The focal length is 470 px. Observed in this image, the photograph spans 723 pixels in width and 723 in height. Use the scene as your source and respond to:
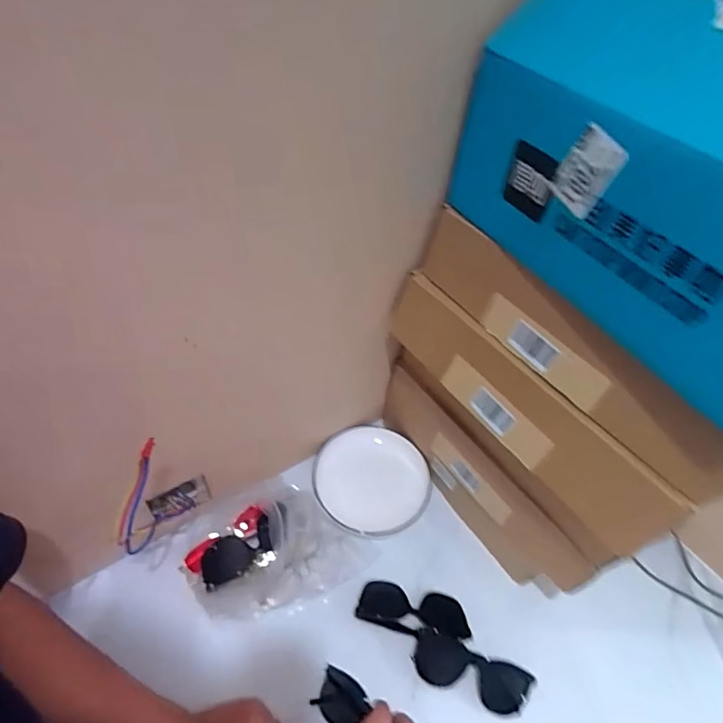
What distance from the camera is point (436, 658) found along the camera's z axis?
0.56m

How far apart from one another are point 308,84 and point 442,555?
58.8cm

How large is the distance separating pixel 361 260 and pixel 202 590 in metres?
0.47

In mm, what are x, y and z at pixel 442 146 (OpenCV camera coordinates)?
(73, -194, 422)

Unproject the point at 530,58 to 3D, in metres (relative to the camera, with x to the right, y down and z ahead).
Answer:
(0.133, -0.237, 0.366)

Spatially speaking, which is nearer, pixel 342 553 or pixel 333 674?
pixel 333 674

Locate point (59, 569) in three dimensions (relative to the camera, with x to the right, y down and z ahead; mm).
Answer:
(-357, 246, 551)

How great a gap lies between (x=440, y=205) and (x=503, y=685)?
0.56 metres

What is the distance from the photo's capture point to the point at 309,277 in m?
0.58

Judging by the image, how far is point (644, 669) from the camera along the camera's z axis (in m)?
0.59

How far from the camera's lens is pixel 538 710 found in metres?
0.55

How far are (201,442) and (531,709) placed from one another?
501mm

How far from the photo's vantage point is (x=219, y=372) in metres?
0.49

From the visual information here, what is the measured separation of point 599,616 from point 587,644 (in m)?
0.05

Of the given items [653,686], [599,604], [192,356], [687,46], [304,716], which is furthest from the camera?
[599,604]

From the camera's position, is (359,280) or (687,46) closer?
(687,46)

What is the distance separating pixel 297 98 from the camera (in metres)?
0.30

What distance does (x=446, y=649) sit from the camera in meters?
0.57

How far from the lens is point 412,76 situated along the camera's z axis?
31.4 centimetres

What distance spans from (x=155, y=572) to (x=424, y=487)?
0.39 meters

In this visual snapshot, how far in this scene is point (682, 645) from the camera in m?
0.61

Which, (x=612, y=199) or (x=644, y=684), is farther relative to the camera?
(x=644, y=684)

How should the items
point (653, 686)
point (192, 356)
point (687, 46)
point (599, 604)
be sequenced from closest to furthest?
point (687, 46)
point (192, 356)
point (653, 686)
point (599, 604)
